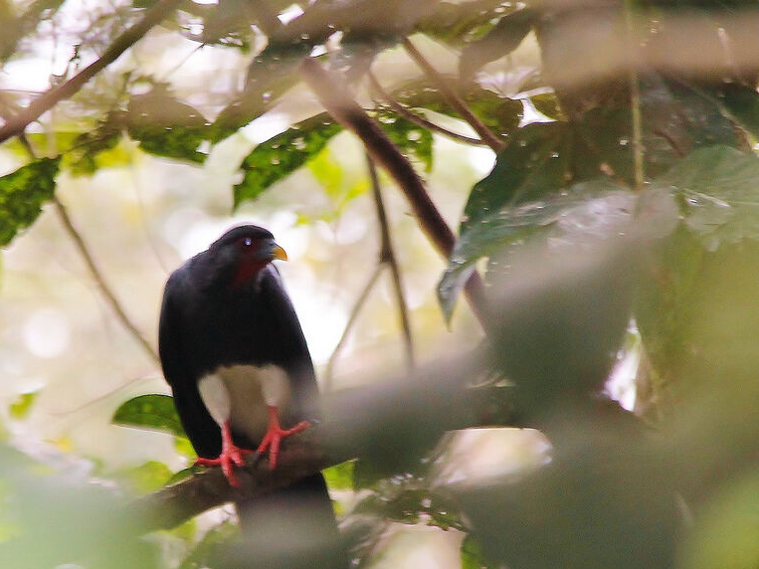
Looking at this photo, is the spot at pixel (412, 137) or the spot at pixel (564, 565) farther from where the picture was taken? spot at pixel (412, 137)
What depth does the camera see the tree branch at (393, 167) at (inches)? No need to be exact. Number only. 58
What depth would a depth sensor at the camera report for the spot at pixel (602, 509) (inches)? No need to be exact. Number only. 34
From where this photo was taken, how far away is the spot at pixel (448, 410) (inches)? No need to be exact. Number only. 34
